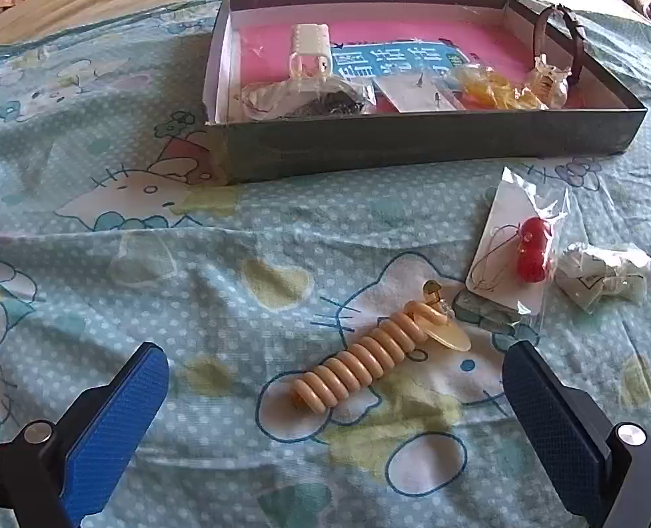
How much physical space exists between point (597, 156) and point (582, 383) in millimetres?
175

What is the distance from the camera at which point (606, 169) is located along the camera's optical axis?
23.5cm

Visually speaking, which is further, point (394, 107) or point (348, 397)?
point (394, 107)

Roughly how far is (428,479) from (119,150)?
0.253 meters

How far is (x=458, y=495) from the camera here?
141mm

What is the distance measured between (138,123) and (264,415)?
0.690ft

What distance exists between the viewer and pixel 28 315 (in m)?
0.161

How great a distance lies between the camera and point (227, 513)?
136mm

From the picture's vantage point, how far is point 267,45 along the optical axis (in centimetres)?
31.2

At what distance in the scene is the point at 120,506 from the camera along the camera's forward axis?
5.22 inches

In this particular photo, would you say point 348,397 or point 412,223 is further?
point 412,223

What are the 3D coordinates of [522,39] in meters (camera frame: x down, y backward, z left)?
(-0.226, -0.338, -0.201)

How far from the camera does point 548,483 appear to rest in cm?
14.0

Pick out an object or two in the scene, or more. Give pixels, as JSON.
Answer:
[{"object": "coiled orange hair tie", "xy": [373, 356]}]

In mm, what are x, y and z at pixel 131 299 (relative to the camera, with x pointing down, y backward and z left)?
(18, -174, 89)

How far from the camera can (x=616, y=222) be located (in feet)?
0.703

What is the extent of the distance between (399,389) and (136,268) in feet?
0.422

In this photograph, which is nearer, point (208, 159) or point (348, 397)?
point (348, 397)
